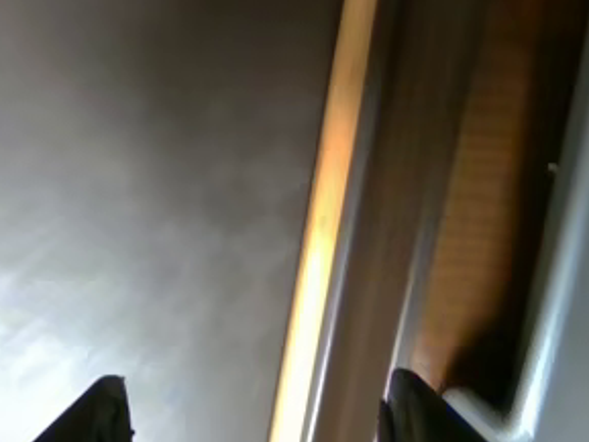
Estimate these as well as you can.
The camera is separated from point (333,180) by 0.154 m.
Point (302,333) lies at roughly 0.161 m from the camera.
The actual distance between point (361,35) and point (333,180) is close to 0.033 m.
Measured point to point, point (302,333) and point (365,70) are 0.064 m apart.
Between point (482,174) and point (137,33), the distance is 0.087 m.
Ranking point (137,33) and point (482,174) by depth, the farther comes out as point (482,174).
